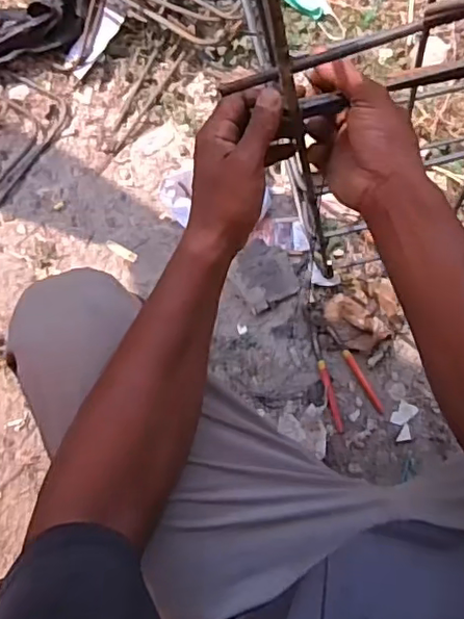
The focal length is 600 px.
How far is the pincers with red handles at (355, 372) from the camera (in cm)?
101.2
